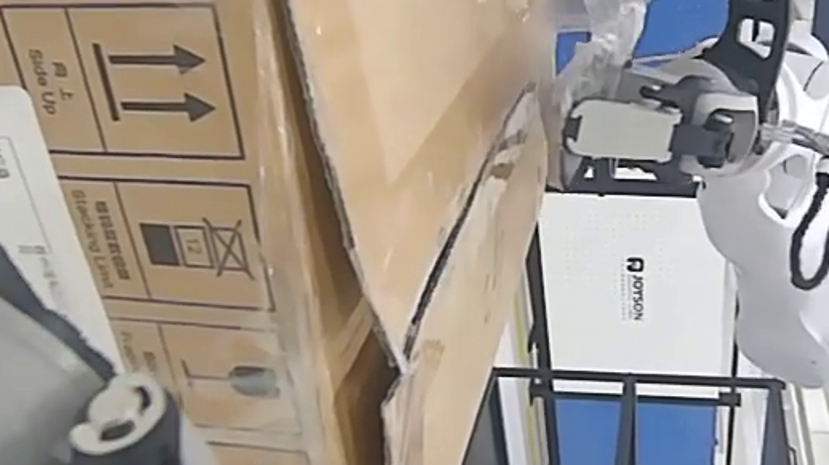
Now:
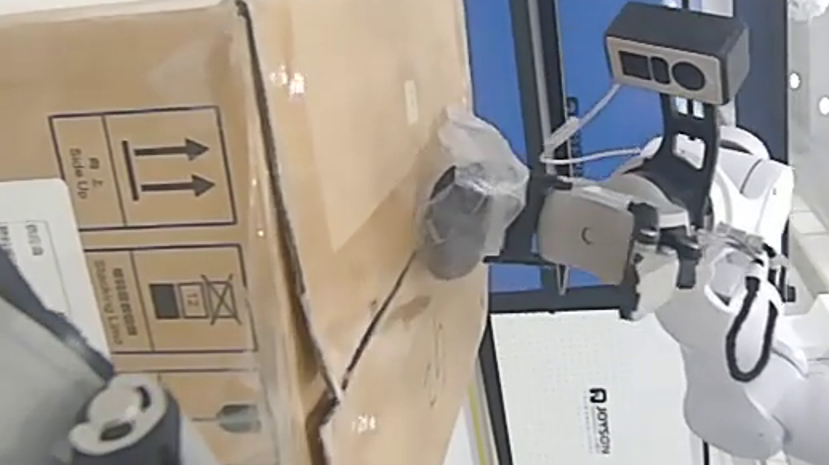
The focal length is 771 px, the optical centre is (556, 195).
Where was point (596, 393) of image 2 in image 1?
[633, 262]
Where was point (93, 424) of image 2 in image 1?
on the gripper
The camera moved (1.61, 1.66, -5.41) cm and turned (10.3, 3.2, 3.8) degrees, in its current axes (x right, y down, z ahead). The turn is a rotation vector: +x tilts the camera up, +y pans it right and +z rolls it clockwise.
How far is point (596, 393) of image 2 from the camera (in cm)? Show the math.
Same point in image 1: (633, 262)
Lens distortion: small
Without the rotation = (633, 262) rotated by (-10.3, -3.2, -3.8) degrees = (600, 401)
Shift in y = 401 − 393 = 8 px, too small to triangulate
Depth ≈ 351.5 cm
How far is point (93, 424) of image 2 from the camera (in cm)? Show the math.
Same point in image 1: it moves with the camera, so can't triangulate
Depth ≈ 7.3 cm
